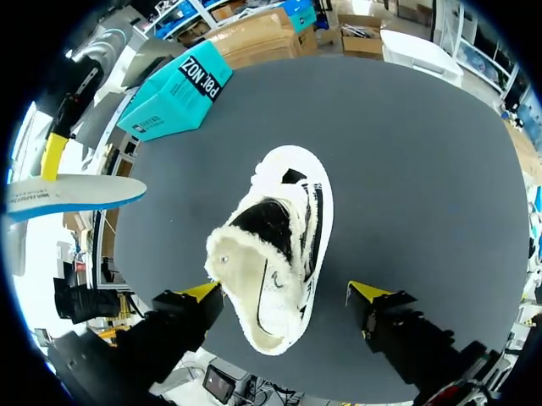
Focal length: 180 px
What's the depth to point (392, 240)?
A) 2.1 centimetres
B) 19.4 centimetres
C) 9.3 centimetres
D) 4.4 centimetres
B)
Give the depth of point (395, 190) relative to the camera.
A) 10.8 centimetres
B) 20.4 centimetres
B)
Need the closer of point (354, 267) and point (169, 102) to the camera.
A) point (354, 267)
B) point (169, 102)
A)
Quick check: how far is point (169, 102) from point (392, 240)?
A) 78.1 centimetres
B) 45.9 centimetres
B)
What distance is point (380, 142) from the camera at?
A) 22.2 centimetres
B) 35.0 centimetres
A)
